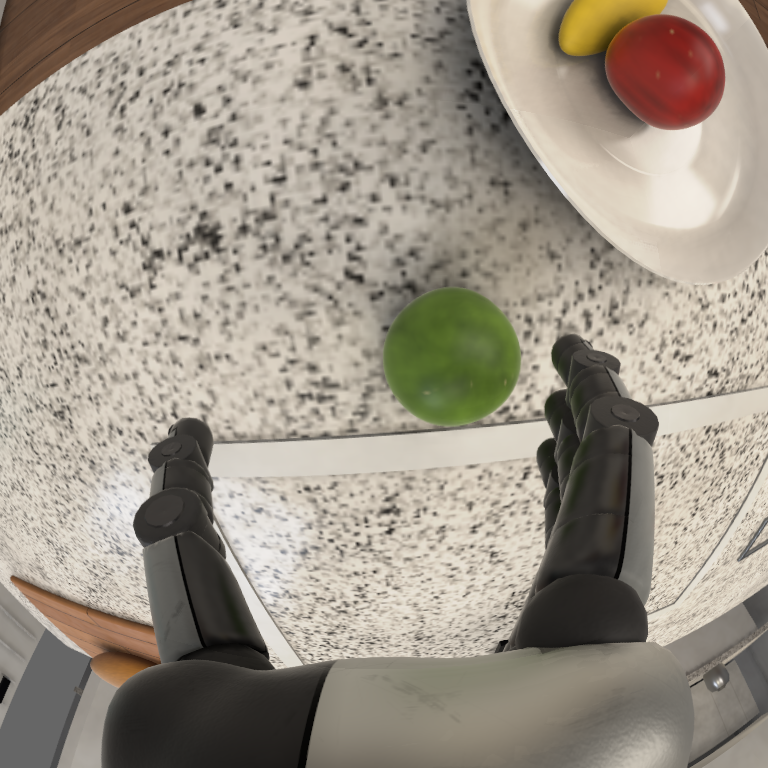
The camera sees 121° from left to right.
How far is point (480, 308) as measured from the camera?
6.51 inches

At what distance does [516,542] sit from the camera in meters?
0.310

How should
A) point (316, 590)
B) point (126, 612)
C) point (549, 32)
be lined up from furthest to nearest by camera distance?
point (126, 612), point (316, 590), point (549, 32)

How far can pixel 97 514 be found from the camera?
0.299 meters

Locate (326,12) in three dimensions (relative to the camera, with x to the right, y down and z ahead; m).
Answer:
(-0.033, -0.216, 0.130)

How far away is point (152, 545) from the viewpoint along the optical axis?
7.1 centimetres

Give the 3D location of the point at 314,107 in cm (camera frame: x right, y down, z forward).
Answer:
(-3.9, -15.4, 15.9)

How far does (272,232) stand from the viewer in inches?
7.52

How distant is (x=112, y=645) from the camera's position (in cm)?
47.1

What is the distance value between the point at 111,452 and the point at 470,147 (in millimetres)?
364

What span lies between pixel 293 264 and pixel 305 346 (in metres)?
0.052

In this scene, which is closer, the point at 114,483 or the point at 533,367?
the point at 533,367

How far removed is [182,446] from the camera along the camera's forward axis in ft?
0.365

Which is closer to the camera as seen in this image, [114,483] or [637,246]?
[637,246]

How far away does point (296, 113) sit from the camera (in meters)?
0.160

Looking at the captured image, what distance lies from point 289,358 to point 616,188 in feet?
0.762

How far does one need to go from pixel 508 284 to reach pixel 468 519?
0.196 metres

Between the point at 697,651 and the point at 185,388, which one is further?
the point at 697,651

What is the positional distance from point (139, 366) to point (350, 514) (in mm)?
203

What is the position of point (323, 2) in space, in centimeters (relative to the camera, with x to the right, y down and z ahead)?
(-3.5, -22.3, 12.6)

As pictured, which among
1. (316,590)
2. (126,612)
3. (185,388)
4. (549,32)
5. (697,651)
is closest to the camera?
(549,32)

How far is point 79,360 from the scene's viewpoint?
0.221 meters

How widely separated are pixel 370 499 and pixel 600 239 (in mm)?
253
